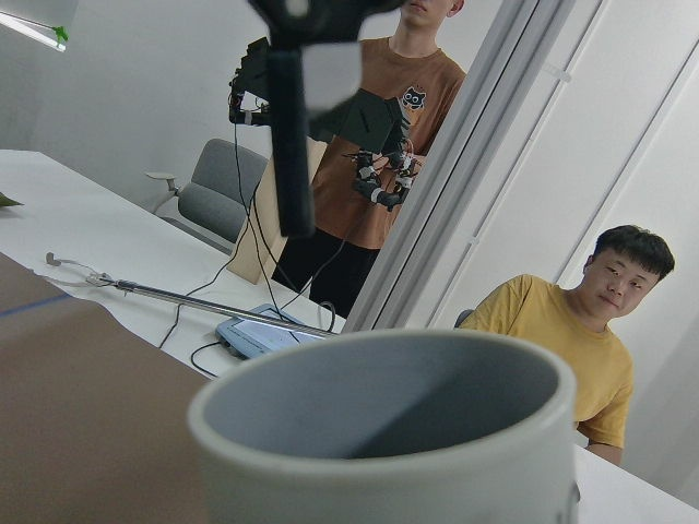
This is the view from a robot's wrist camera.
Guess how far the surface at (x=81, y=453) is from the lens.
0.47 m

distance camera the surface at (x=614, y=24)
2.13 m

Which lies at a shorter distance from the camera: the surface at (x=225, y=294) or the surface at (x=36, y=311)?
the surface at (x=36, y=311)

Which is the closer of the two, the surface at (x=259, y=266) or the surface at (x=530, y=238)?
the surface at (x=259, y=266)

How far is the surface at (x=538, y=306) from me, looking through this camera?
1.47 m

